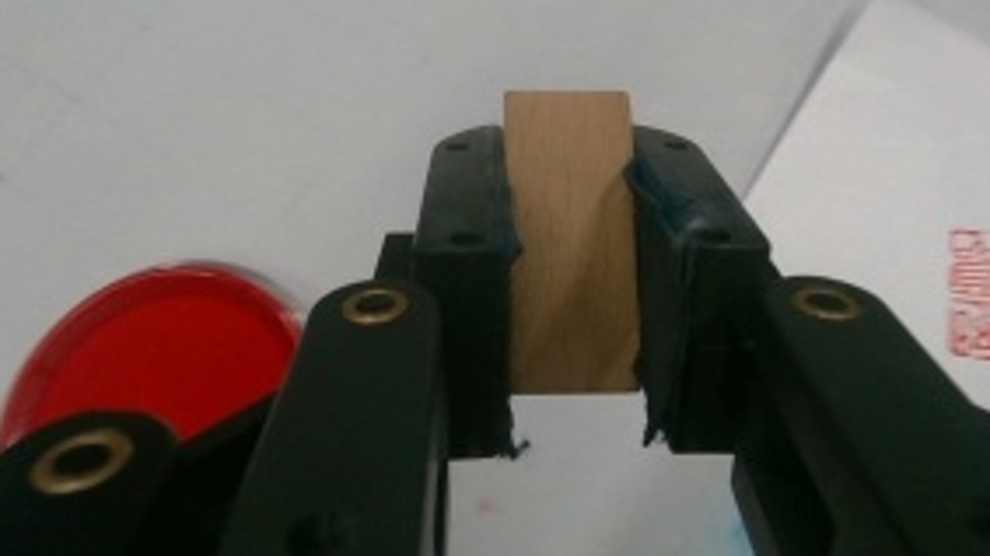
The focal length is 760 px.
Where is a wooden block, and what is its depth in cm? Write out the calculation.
Location: (568, 131)
Edge pixels: (567, 91), (576, 388)
Size in pixels = √((576 − 567)² + (388 − 91)²) = 297 px
Real size ≈ 3.8 cm
Depth = focal length × real size / size in pixels = 760 × 3.8 / 297 = 9.7 cm
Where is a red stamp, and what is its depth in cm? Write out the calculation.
Location: (981, 250)
Edge pixels: (981, 232), (981, 358)
Size in pixels = 358 − 232 = 126 px
Real size ≈ 3.2 cm
Depth = focal length × real size / size in pixels = 760 × 3.2 / 126 = 19.3 cm
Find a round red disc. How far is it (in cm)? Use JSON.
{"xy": [173, 347], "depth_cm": 17.9}
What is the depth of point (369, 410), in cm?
6.3
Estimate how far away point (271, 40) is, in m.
0.22
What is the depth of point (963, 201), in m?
0.19
